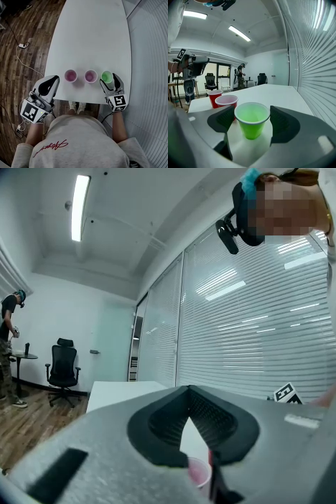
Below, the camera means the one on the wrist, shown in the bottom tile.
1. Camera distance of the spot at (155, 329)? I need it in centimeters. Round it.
around 143 cm
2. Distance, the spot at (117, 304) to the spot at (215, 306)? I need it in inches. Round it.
around 106 in
